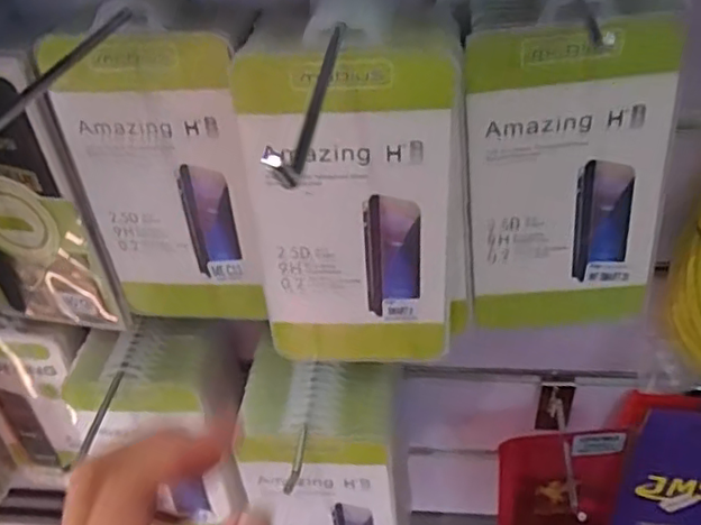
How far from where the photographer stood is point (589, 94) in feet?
0.968

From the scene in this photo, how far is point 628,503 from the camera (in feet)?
1.775

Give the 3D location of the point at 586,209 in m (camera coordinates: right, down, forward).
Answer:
(0.112, -0.025, 0.330)

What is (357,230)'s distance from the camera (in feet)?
1.034

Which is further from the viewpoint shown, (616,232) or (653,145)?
(616,232)

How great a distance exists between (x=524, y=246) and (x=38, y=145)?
0.241m

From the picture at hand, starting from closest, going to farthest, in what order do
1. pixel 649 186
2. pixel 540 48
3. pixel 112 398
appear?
pixel 540 48 → pixel 649 186 → pixel 112 398

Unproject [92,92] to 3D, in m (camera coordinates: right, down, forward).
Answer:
(-0.116, -0.077, 0.314)

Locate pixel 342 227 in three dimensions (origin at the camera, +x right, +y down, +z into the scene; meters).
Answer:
(-0.004, -0.016, 0.314)

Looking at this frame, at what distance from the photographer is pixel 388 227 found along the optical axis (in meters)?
0.313

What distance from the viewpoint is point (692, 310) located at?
0.397 m

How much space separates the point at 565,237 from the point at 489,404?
8.64 inches

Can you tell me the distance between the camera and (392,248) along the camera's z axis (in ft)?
1.055

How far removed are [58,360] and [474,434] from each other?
0.310 metres

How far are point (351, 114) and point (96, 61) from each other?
11.7cm

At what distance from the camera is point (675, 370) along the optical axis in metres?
0.435

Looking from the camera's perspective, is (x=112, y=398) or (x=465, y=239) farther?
(x=112, y=398)

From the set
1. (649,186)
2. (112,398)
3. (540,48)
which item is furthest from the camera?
(112,398)

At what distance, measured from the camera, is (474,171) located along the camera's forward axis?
12.56 inches

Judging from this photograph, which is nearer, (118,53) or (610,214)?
(118,53)

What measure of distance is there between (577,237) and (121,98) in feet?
0.735

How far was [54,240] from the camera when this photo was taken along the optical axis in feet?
1.244

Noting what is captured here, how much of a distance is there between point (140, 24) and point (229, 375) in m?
0.248
